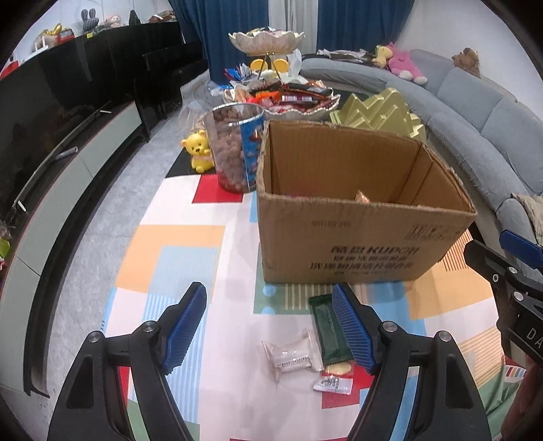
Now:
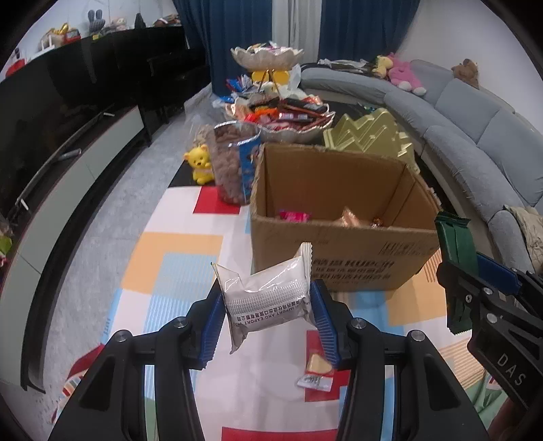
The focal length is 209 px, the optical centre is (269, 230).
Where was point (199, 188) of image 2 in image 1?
[198, 177]
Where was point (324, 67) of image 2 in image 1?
[323, 57]
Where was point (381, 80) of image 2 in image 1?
[382, 70]
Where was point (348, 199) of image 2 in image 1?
[361, 181]
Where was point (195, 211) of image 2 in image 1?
[194, 201]
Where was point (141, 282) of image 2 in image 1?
[137, 279]
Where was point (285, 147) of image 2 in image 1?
[292, 123]
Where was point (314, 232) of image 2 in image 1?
[335, 211]
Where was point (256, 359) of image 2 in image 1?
[266, 363]
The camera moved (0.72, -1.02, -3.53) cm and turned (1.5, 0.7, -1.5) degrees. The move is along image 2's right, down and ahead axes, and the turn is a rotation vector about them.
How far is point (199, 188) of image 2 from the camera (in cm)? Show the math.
In image 1: (198, 177)
Lens distortion: small
With the camera's turn undone = (198, 177) rotated by (-1.5, -0.7, 1.5) degrees = (197, 181)
Parallax in y = 181 − 188 = -7 px, too small to triangulate
Estimated depth ≈ 44.7 cm
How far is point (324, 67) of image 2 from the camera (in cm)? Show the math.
In image 1: (323, 57)
Lens distortion: too large to triangulate
Estimated depth ≈ 150.2 cm
